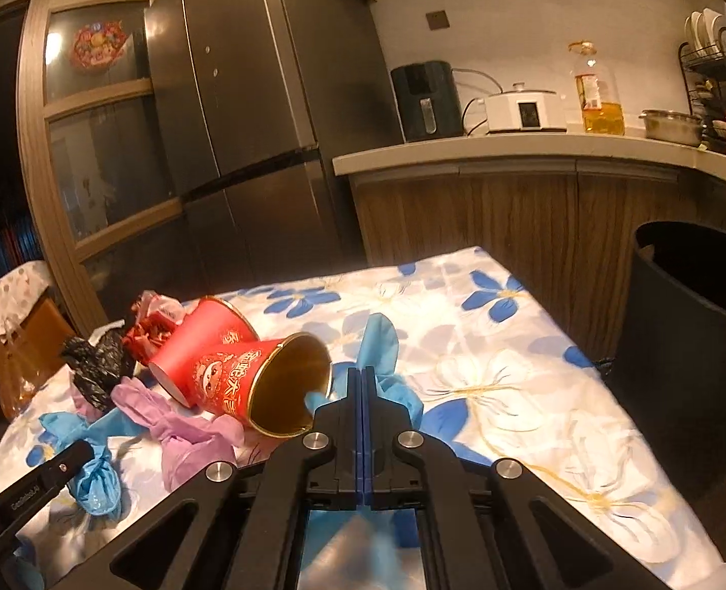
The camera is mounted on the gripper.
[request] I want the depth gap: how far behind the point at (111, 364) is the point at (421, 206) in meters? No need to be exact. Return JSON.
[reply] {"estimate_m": 0.59}
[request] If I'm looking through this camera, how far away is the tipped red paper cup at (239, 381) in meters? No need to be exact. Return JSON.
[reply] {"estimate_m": 0.16}
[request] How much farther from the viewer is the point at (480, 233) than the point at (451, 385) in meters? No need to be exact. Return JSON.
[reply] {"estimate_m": 0.54}
